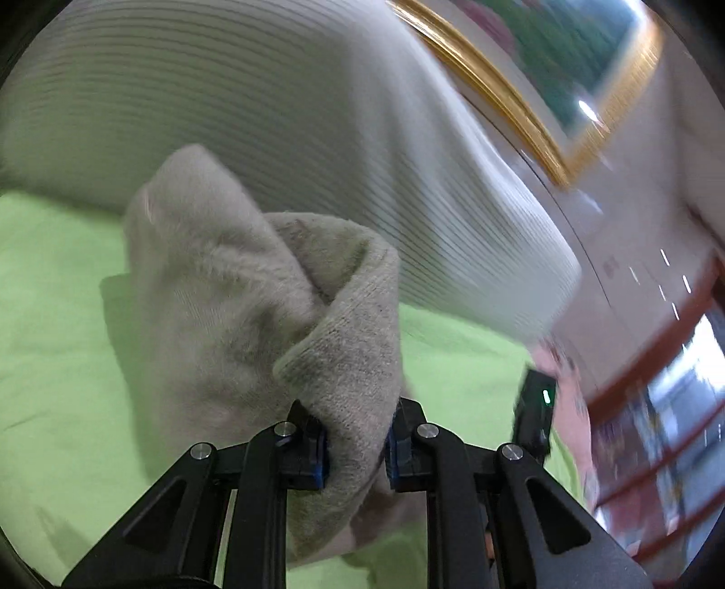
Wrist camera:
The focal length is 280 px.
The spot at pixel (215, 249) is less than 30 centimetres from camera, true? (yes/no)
Yes.

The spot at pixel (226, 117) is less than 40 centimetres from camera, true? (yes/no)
Yes.

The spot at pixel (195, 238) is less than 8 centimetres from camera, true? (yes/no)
No.

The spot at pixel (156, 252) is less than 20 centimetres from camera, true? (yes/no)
Yes.

